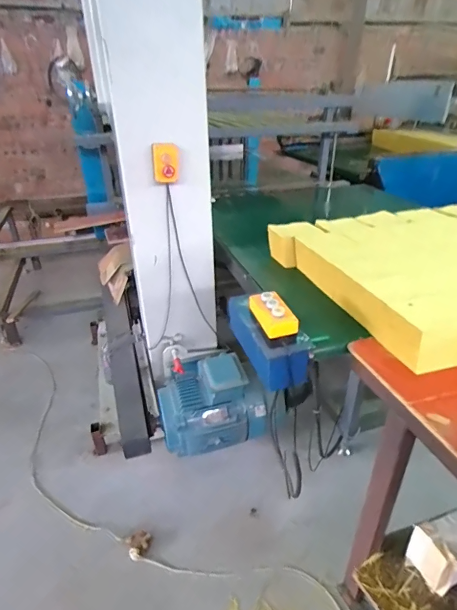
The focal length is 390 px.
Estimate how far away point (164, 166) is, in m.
1.232
